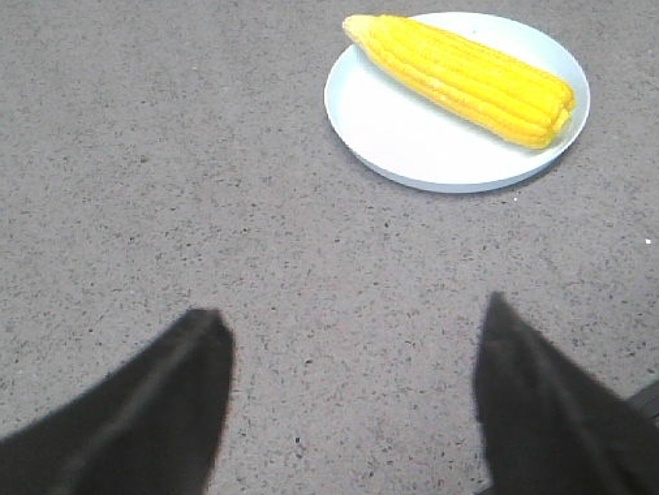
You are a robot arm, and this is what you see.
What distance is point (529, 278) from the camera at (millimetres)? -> 365
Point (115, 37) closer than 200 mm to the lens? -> no
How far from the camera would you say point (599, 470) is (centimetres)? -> 8
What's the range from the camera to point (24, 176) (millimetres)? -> 457
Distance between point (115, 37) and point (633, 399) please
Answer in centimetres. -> 48
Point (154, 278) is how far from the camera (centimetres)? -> 39
